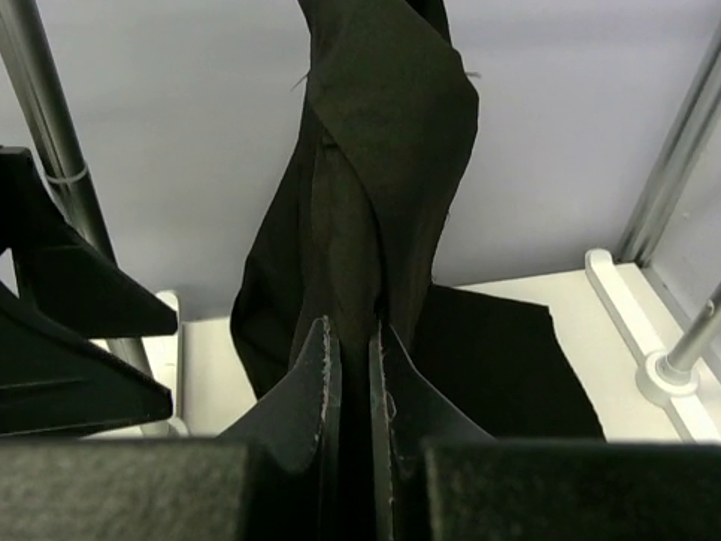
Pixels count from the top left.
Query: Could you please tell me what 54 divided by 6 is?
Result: Nine.
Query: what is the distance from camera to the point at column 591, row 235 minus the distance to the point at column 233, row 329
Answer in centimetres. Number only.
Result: 10.9
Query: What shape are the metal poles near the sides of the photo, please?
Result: Long, straight and cylindrical.
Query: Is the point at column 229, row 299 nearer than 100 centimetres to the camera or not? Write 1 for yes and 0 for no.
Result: 1
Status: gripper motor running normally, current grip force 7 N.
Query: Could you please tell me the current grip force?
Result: The current grip force is 7 N.
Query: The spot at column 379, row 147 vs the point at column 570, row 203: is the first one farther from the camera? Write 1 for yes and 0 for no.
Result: 0
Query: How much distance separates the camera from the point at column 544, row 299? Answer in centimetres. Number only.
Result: 72.7
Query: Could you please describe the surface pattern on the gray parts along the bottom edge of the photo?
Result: Grainy and speckled.
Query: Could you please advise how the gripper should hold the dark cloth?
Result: Pinch it firmly, without snagging it.
